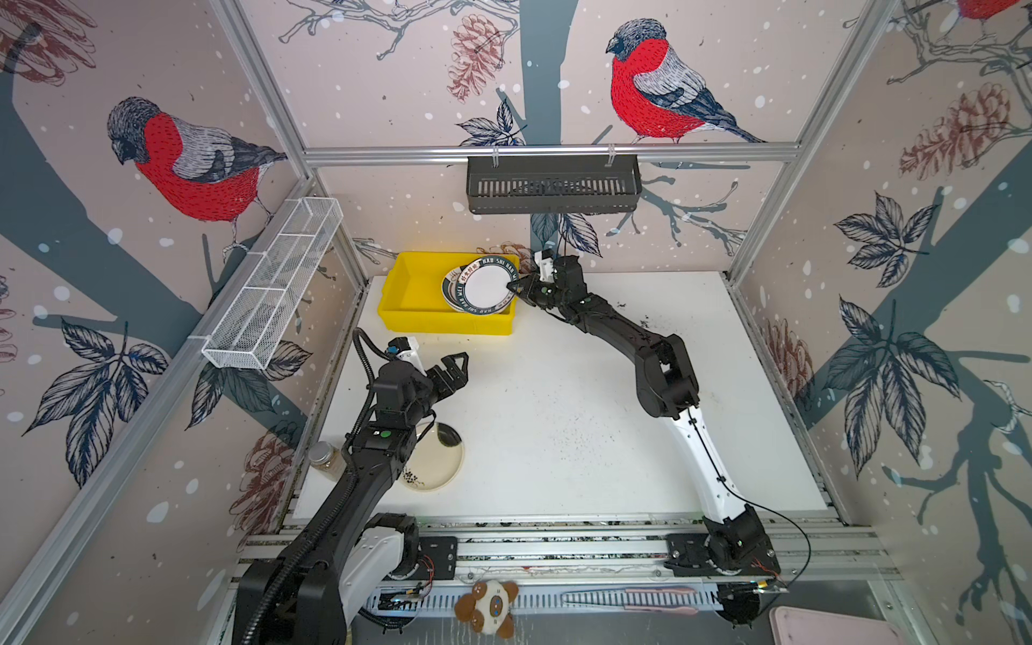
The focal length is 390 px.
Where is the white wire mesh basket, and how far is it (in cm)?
(248, 333), 71.7 cm
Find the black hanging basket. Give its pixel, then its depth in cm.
(496, 184), 97.2 cm
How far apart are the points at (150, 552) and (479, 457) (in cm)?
54.0
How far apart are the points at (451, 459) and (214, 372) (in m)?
0.48
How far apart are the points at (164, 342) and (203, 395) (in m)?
0.12
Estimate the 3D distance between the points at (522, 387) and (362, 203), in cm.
68.0
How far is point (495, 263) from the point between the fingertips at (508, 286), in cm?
9.6
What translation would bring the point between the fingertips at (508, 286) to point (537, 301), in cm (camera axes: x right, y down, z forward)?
7.4, 4.0, -6.8
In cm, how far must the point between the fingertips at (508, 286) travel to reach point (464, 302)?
13.0
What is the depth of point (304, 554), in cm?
42.3
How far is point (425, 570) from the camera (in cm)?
72.6
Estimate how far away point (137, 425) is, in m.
0.54
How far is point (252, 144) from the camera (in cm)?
82.3
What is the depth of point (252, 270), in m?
0.76
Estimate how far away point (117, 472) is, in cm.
50.1
